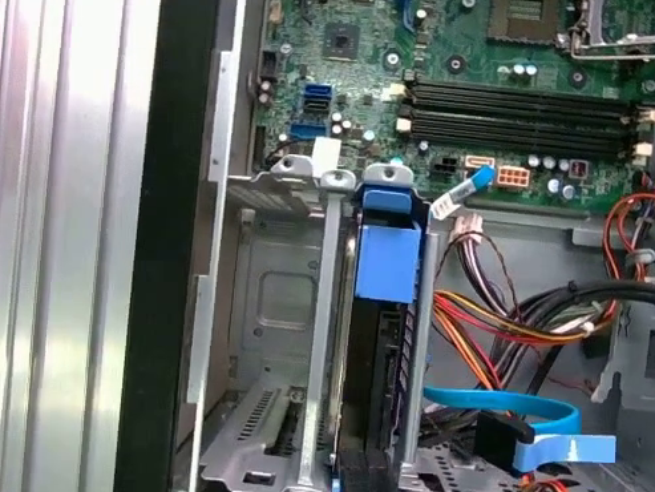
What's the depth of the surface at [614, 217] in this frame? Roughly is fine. About 0.33 meters.
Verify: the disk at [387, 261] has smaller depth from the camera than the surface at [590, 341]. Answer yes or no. Yes.
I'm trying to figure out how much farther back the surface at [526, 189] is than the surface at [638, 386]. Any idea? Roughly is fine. Around 0.04 meters deeper.
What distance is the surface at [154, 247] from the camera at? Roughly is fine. It's 0.17 meters away.
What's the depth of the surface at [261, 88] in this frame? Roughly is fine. I'd estimate 0.32 meters.
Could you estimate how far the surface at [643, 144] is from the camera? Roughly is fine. Around 0.30 meters.
